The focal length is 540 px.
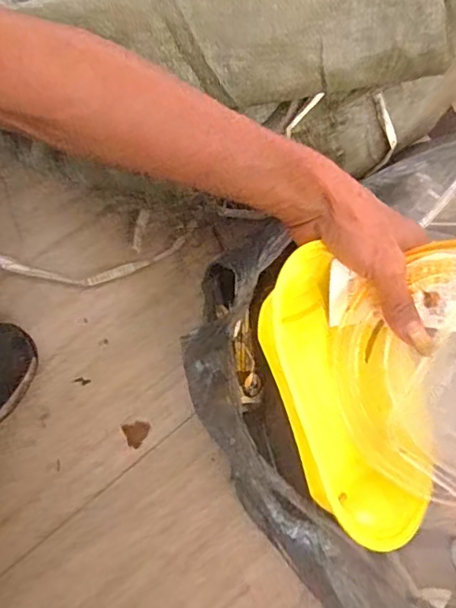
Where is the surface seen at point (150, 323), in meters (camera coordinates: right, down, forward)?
(-0.090, 0.019, 0.651)

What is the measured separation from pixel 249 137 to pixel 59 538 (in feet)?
1.549

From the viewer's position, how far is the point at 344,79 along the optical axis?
1.463 feet

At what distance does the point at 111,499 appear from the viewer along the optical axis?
602 millimetres

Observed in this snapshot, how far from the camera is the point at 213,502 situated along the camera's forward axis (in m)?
0.595

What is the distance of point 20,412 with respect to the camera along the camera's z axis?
62.1cm

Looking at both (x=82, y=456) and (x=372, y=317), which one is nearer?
(x=372, y=317)

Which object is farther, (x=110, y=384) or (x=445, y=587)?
(x=110, y=384)

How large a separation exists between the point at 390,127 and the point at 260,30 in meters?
0.207

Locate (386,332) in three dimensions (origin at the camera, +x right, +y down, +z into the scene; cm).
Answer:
(11.4, 1.8, 38.0)

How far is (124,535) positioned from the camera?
0.592m

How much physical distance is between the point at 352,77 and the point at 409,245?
182 mm

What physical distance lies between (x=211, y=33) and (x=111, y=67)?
0.133 m

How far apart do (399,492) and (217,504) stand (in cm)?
26.6

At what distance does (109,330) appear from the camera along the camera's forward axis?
64.9 cm

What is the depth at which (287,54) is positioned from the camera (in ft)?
1.366

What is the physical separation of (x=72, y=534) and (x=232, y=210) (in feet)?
1.291

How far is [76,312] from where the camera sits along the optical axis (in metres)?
0.653

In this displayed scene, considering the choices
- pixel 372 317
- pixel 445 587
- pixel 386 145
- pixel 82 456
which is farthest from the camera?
pixel 82 456

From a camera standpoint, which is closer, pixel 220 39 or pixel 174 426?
pixel 220 39

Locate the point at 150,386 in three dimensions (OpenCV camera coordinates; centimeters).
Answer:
(-8.5, 8.9, 63.2)

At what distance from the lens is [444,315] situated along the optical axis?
0.371 metres

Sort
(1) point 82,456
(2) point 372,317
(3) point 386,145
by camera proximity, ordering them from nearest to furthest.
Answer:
(2) point 372,317 < (3) point 386,145 < (1) point 82,456
